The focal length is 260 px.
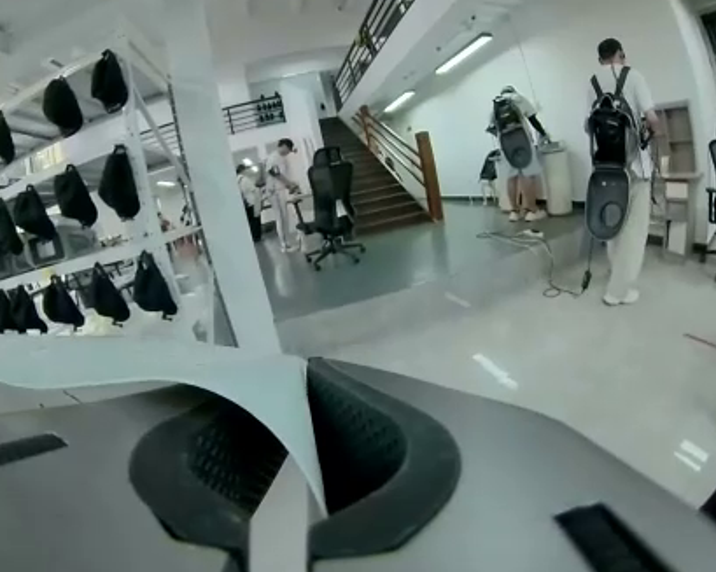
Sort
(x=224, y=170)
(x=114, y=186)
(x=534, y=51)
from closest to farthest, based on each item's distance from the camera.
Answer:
1. (x=114, y=186)
2. (x=224, y=170)
3. (x=534, y=51)

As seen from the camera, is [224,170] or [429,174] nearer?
[224,170]

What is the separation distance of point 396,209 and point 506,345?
2.700 m

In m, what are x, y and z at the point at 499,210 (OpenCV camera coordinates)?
(1.950, -0.942, 3.378)

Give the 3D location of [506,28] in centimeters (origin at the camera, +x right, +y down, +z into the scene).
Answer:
(209.5, -308.6, 226.1)

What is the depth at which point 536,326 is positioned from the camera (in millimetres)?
1614

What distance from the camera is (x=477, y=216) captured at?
11.201 feet

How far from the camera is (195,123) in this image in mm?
1030

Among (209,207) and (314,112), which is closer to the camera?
(209,207)

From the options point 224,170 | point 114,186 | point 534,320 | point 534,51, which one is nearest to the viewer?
point 114,186

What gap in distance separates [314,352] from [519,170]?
116.39 inches

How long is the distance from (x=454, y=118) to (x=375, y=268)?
3.455 m

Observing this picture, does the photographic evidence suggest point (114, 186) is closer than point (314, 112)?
Yes

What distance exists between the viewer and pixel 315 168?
2.116 metres

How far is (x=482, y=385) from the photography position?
1324mm

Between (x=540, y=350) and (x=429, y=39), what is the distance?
11.366 ft

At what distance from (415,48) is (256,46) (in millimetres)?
3910

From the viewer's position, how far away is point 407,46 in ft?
8.418

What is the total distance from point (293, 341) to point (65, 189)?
1.483m

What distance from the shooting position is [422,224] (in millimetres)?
3505

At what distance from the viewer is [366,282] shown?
80.65 inches

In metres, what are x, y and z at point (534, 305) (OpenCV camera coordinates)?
(1.265, 0.176, 1.812)

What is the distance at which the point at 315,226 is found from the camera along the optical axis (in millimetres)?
2366
